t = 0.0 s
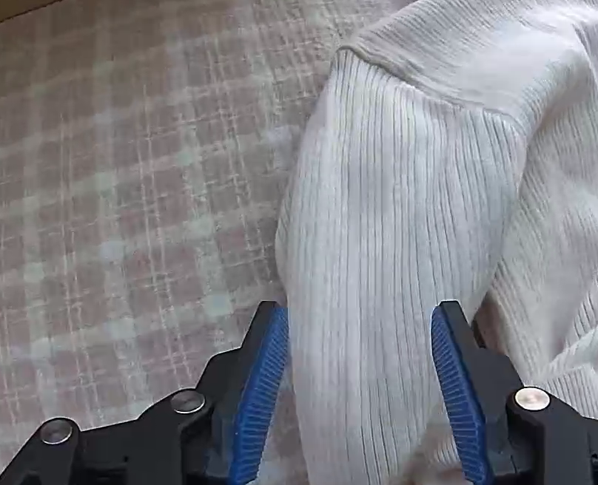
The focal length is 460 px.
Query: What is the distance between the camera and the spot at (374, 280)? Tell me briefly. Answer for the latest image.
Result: Roughly 167 mm from the viewpoint.
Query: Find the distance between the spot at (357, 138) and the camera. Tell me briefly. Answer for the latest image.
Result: Roughly 198 mm.
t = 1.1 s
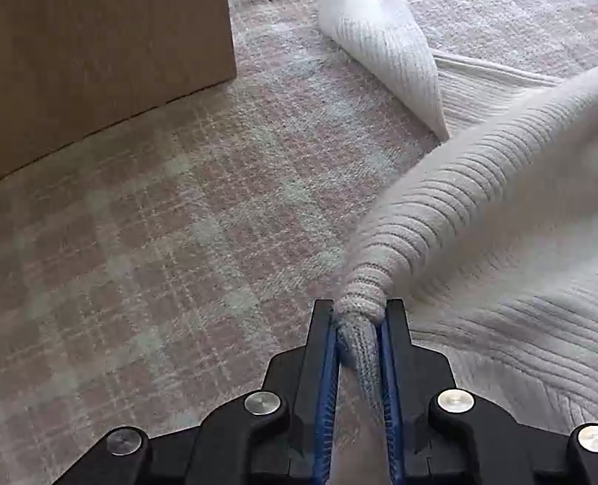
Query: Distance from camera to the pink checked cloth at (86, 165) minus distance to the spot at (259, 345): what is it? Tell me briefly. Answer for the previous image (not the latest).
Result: By about 119 mm.
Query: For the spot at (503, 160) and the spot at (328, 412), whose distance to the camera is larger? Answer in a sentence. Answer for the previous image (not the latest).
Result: I think the spot at (503, 160).
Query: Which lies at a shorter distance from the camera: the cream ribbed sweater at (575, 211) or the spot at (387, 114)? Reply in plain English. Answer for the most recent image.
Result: The cream ribbed sweater at (575, 211), by the look of it.
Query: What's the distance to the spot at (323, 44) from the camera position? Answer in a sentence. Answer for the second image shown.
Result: I'd estimate 262 mm.
